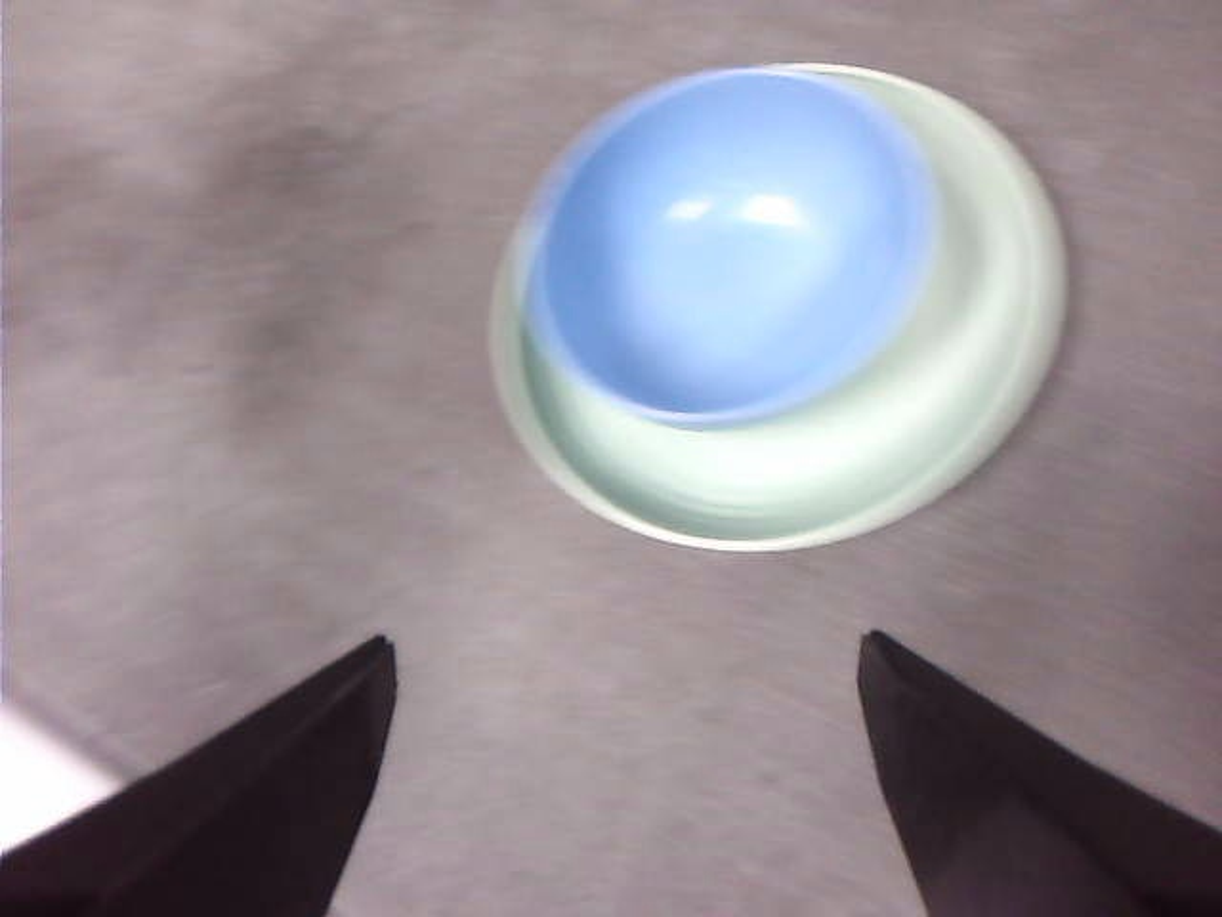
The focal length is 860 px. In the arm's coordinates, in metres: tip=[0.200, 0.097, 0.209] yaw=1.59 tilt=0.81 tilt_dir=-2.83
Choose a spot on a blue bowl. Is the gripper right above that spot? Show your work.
Blue bowl: pixel (730, 237)
Going straight down, the gripper lands at: (784, 754)
Error right in the image ≈ -0.010 m
Error up in the image ≈ 0.205 m
Image right, in the arm's axes = (cos(yaw), sin(yaw)) = (cos(1.59), sin(1.59)) = (-0.019, 1.000)
Image up, in the arm's axes = (-sin(yaw), cos(yaw)) = (-1.000, -0.019)
Move = error right × image right + error up × image up = -0.010 × (-0.019, 1.000) + 0.205 × (-1.000, -0.019) = (-0.205, -0.014) m
New position = tip + move = (0.200, 0.097) + (-0.205, -0.014) = (-0.005, 0.083) m
Distance to move = √((-0.205)² + (-0.014)²) = 0.205 m
Lined up (within 0.02 m)? 0.205 ≥ 0.02, so no
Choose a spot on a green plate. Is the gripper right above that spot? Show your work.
Green plate: pixel (955, 402)
Going straight down, the gripper lands at: (784, 754)
Error right in the image ≈ 0.068 m
Error up in the image ≈ 0.119 m
Image right, in the arm's axes = (cos(yaw), sin(yaw)) = (cos(1.59), sin(1.59)) = (-0.019, 1.000)
Image up, in the arm's axes = (-sin(yaw), cos(yaw)) = (-1.000, -0.019)
Move = error right × image right + error up × image up = 0.068 × (-0.019, 1.000) + 0.119 × (-1.000, -0.019) = (-0.120, 0.066) m
New position = tip + move = (0.200, 0.097) + (-0.120, 0.066) = (0.080, 0.163) m
Distance to move = √((-0.120)² + 0.066²) = 0.137 m
Lined up (within 0.02 m)? 0.137 ≥ 0.02, so no
